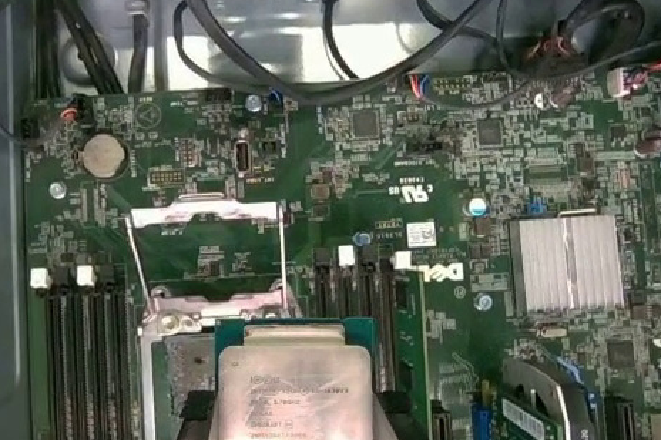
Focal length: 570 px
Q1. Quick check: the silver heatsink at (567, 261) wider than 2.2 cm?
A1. Yes.

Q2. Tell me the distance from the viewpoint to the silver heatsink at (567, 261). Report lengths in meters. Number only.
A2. 0.248

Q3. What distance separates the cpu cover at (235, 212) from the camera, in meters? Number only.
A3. 0.258

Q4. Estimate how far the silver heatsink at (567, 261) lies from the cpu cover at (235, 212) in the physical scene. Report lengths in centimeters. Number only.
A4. 14.9

